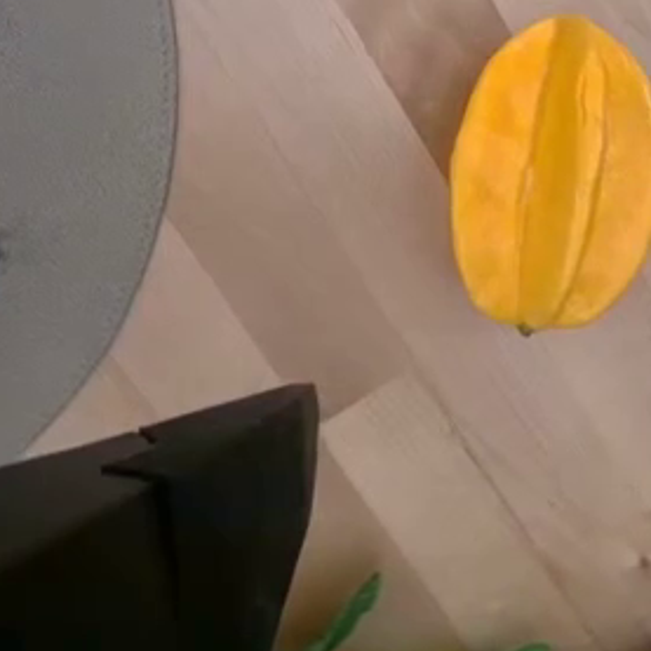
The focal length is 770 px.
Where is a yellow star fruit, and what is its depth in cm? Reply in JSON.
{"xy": [560, 177], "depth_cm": 23.0}
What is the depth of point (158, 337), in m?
0.284
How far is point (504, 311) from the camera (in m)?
0.253
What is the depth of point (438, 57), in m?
0.274
